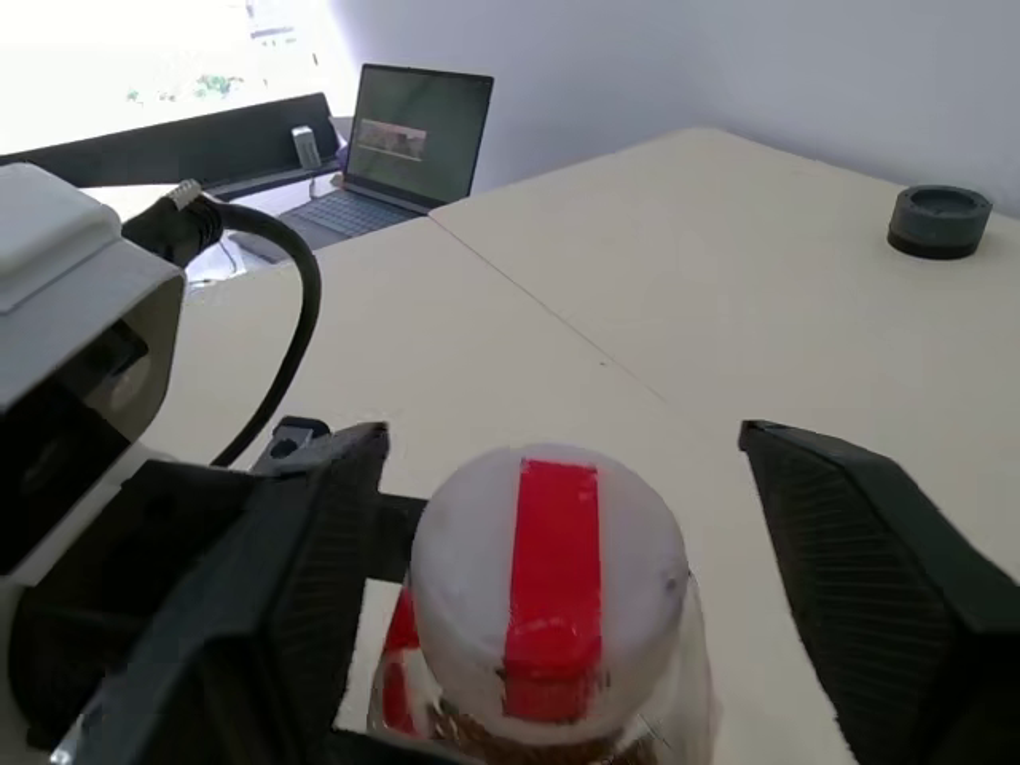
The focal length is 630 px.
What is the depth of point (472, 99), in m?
0.996
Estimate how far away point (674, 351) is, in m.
0.437
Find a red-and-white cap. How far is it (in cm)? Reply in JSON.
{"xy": [552, 584], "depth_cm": 7.8}
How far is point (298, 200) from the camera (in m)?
1.088
